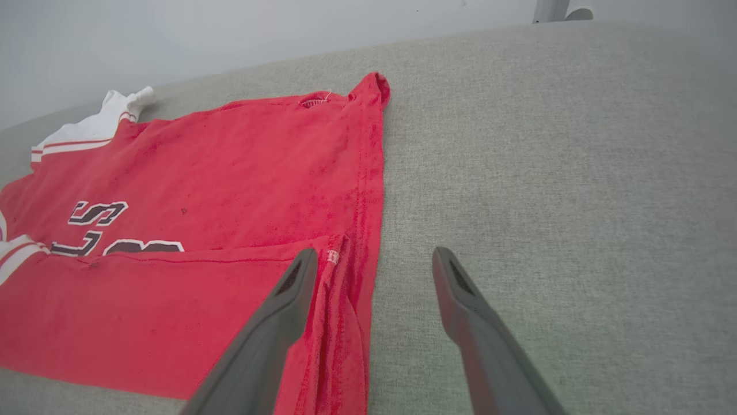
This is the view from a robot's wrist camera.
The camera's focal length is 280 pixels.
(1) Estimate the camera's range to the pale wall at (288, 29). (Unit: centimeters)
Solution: 45.4 cm
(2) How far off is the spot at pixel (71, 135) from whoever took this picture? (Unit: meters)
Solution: 0.336 m
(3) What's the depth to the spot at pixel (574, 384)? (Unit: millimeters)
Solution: 132 mm
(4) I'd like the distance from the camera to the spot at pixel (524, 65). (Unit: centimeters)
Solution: 24.3 cm
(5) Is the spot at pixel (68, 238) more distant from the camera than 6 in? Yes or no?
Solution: yes
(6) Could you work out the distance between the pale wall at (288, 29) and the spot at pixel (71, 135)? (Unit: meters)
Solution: 0.332 m
